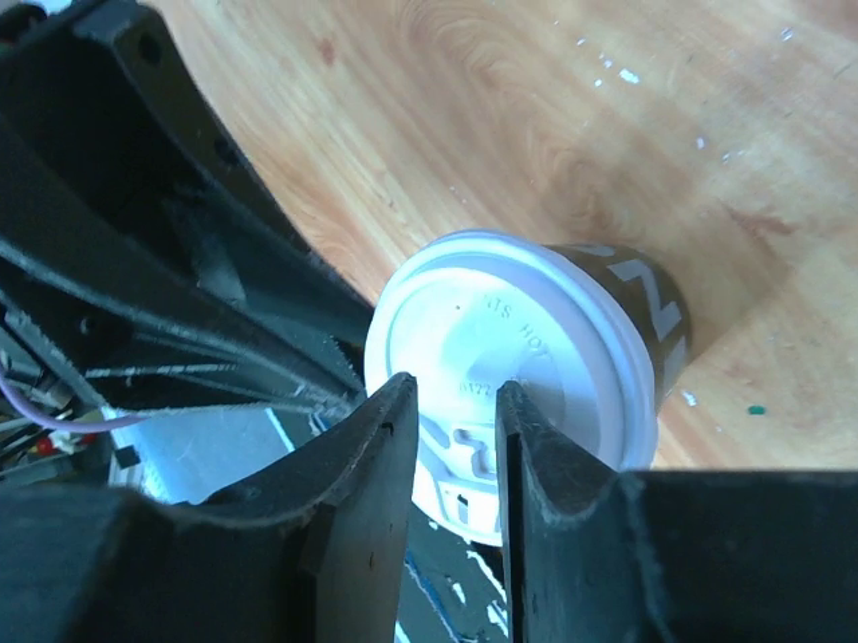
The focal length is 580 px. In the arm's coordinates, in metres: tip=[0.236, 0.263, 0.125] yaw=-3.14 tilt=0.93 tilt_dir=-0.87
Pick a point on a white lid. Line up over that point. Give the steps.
White lid: pixel (494, 315)
Going straight down, the gripper lands at: (468, 382)
Offset right in the picture ~ 0.009 m
Offset up in the picture ~ 0.019 m
Picture right, in the arm's axes = (cos(yaw), sin(yaw)) = (cos(-3.14), sin(-3.14)) = (-1.000, -0.002)
Picture up, in the arm's axes = (-sin(yaw), cos(yaw)) = (0.002, -1.000)
Move = offset right * picture right + offset up * picture up = 0.009 * (-1.000, -0.002) + 0.019 * (0.002, -1.000) = (-0.009, -0.019) m
Goal = tip + move = (0.236, 0.263) + (-0.009, -0.019) = (0.227, 0.244) m
Length of the move = sqrt((-0.009)**2 + (-0.019)**2) = 0.021 m
Lined up before the move (within 0.02 m)? 0.021 >= 0.02, so no
